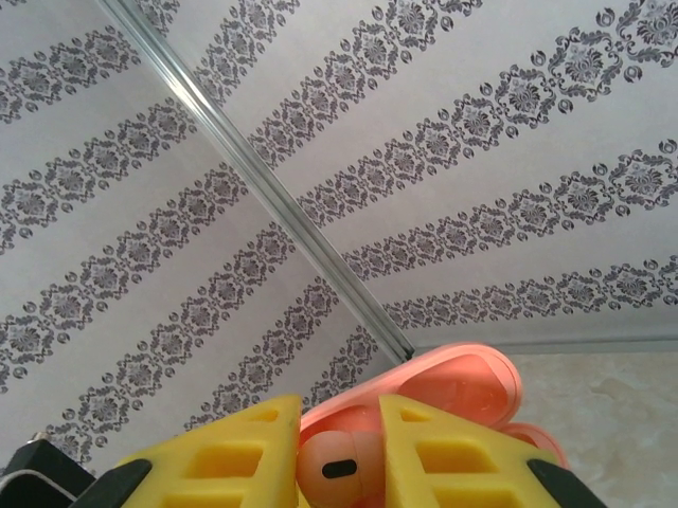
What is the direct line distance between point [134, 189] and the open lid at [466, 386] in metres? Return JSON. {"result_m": 0.657}
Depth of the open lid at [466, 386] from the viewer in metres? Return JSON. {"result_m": 0.097}
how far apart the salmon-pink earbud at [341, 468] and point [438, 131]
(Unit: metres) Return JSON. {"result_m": 0.495}
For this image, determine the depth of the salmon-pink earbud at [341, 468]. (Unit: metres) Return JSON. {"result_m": 0.082}
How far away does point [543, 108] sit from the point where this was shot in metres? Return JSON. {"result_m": 0.430}
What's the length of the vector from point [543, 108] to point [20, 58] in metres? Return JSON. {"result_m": 0.689}
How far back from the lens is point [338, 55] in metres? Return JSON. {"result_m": 0.526}
